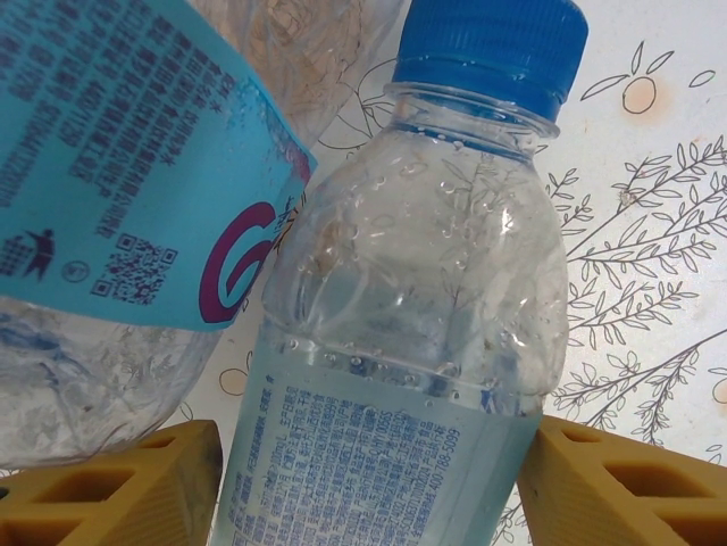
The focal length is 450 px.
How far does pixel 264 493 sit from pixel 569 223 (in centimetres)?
9.7

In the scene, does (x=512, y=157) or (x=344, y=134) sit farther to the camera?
(x=344, y=134)

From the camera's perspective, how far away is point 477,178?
76 millimetres

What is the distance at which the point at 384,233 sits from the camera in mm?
75

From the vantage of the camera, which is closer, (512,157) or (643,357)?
(512,157)

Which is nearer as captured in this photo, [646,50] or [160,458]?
[160,458]

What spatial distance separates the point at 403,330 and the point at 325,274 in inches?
0.63

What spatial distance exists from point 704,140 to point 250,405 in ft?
0.406

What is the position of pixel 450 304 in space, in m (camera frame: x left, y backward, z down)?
(-0.015, -0.073, 0.005)

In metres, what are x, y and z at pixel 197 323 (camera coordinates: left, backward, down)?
(0.025, -0.068, 0.008)

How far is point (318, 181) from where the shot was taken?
0.117 meters

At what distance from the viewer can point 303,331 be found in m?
0.074

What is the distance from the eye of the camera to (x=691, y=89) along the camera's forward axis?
10.8 centimetres

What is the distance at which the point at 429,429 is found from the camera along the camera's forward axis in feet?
0.243

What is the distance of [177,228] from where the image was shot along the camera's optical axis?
0.058 meters

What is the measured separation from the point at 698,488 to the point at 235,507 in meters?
0.075

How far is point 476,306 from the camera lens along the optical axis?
7.3 centimetres

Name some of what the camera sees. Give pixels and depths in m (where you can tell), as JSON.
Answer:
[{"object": "clear plastic bottle", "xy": [432, 341]}, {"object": "bright blue label", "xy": [114, 171], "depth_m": 0.049}]
